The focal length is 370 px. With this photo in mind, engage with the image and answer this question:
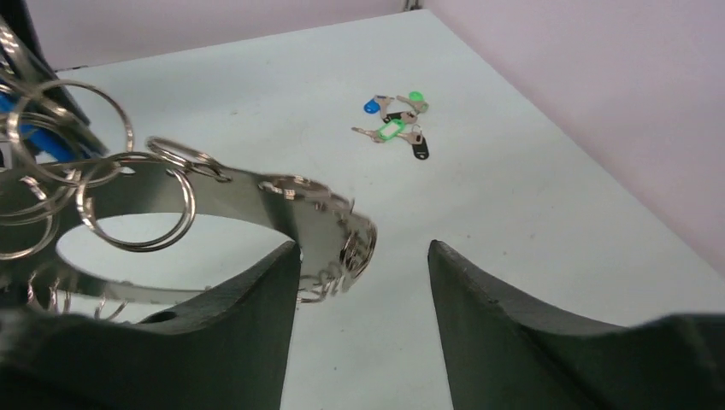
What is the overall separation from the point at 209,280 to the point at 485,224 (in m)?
0.33

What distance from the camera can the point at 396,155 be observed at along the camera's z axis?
0.52 meters

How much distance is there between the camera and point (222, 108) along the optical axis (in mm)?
526

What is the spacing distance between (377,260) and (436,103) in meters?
0.30

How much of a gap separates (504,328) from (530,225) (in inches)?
17.58

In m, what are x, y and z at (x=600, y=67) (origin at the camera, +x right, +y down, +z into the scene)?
(0.334, -0.199, 0.518)

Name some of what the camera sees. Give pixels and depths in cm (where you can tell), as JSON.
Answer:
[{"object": "keyring", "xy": [282, 201]}, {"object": "pale table", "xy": [530, 196], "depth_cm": 50.2}]

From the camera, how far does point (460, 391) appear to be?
0.10 m

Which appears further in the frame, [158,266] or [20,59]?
[158,266]

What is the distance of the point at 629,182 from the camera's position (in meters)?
0.53

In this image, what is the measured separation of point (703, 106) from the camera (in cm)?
43.3

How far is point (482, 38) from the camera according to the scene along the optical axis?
681mm

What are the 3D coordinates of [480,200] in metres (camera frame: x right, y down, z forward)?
(0.152, -0.008, 0.487)

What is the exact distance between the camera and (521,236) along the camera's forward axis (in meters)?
0.46

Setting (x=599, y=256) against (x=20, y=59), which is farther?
(x=599, y=256)

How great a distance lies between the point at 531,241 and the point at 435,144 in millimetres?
187

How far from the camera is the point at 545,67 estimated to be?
1.936 ft

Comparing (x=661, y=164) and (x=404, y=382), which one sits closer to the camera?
(x=404, y=382)
